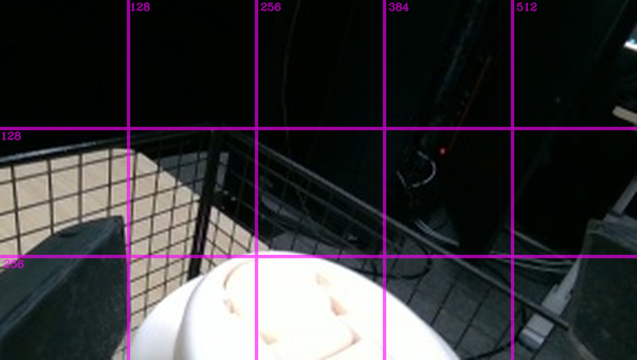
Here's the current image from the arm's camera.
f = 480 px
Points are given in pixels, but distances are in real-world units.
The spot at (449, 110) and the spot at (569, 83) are 0.52 m apart.
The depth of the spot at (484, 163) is 1.65 m.
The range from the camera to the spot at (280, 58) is 1.46 m.
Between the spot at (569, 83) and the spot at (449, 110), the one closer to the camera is the spot at (569, 83).
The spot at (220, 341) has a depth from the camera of 0.10 m.
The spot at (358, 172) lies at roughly 1.62 m from the camera.
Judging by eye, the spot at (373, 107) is 1.53 m from the camera.
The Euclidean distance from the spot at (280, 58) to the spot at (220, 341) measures 1.43 m.
